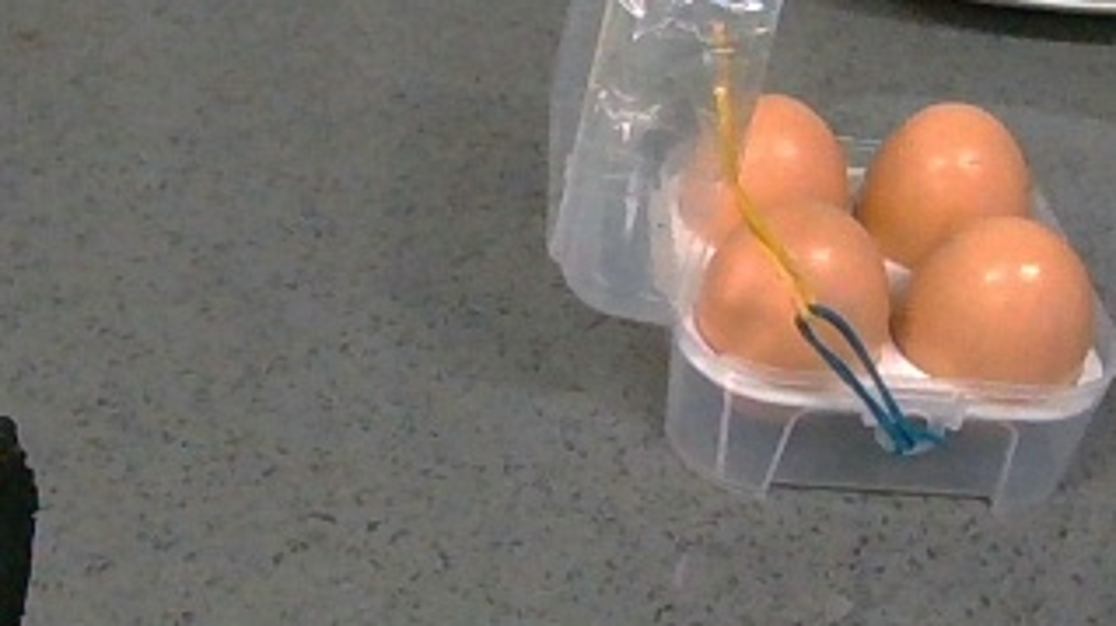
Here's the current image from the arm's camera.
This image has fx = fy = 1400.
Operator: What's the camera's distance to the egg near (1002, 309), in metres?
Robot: The egg near (1002, 309) sits about 0.299 metres away.
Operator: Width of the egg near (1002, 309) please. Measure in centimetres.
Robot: Just about 4.0 centimetres.
